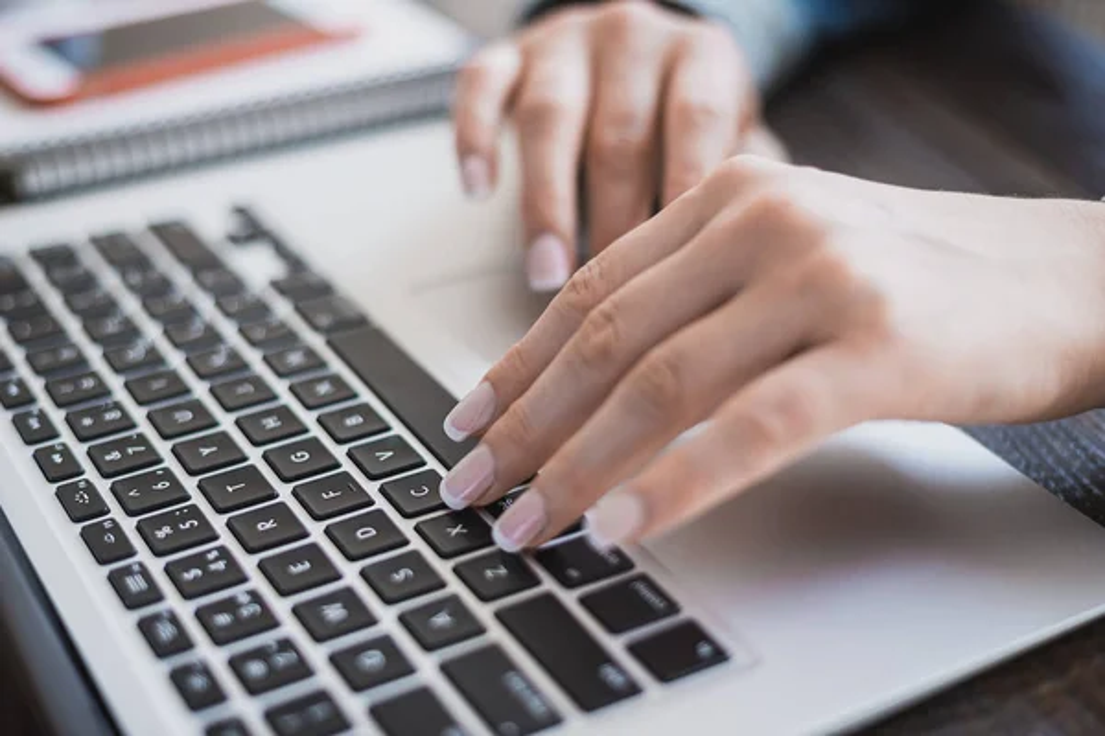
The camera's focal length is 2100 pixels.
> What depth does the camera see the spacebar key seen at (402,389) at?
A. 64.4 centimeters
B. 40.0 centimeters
A
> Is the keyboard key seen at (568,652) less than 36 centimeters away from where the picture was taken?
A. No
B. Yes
A
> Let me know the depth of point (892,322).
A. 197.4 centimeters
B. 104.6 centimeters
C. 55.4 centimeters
C
